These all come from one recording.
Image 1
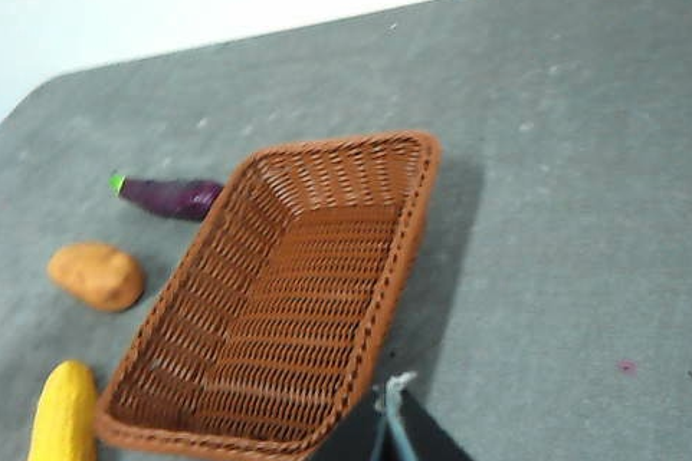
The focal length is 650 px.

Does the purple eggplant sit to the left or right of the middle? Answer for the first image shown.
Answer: left
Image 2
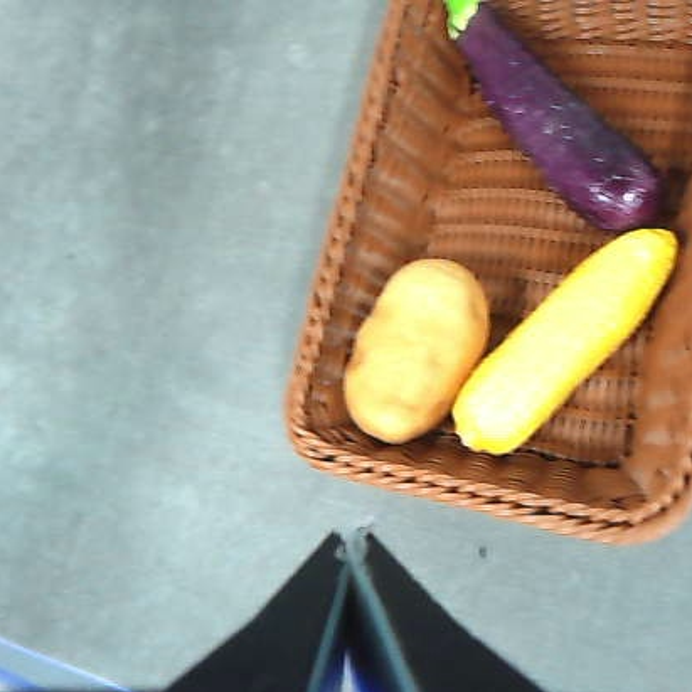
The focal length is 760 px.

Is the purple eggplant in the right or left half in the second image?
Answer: right
